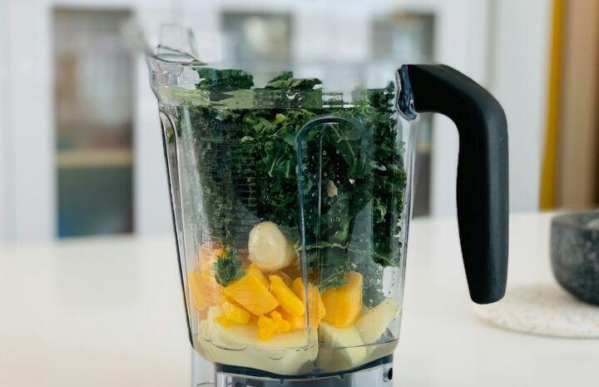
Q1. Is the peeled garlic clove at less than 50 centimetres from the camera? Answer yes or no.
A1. no

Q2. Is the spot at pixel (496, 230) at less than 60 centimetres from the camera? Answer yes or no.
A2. no

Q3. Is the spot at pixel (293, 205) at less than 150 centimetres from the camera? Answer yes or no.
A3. yes

